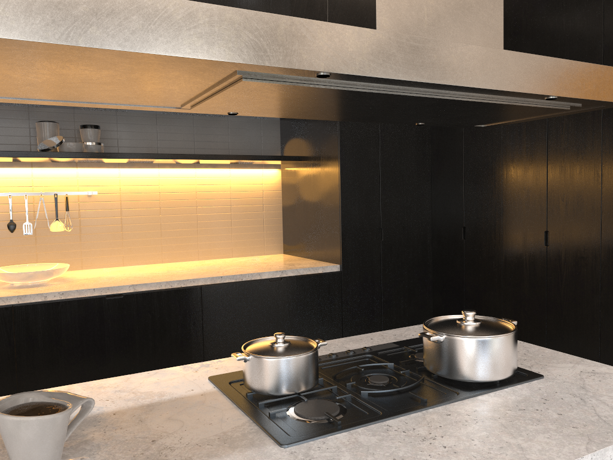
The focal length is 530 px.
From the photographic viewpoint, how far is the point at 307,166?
174 inches

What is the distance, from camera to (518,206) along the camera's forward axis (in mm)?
3638

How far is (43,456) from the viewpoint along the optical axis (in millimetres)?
1019

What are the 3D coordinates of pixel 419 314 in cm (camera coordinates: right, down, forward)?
(94, 70, 439)

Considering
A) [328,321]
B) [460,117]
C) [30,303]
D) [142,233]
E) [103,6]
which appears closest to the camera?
[103,6]

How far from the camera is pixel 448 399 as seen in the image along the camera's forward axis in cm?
133

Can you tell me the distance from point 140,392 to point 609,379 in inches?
50.7

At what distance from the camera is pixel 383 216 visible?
13.7 ft

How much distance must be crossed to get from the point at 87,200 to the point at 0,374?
1.52 meters

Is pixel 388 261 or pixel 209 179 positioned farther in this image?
pixel 209 179

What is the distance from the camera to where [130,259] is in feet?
14.0

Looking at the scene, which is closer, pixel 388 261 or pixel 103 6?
pixel 103 6

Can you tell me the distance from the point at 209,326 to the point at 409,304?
1.69m

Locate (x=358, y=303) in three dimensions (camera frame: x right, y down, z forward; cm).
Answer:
(40, 57, 410)

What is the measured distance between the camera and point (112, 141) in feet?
13.6

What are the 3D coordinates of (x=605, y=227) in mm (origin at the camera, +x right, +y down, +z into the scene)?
(1747, -16, 3101)

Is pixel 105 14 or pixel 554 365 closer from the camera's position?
pixel 105 14

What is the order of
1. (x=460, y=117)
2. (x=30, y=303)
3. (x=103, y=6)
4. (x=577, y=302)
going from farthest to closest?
1. (x=577, y=302)
2. (x=30, y=303)
3. (x=460, y=117)
4. (x=103, y=6)

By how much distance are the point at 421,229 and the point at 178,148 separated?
212 centimetres

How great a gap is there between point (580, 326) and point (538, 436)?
96.7 inches

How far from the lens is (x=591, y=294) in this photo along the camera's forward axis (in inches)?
126

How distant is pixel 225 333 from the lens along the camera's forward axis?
3596 mm

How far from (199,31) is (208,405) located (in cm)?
91
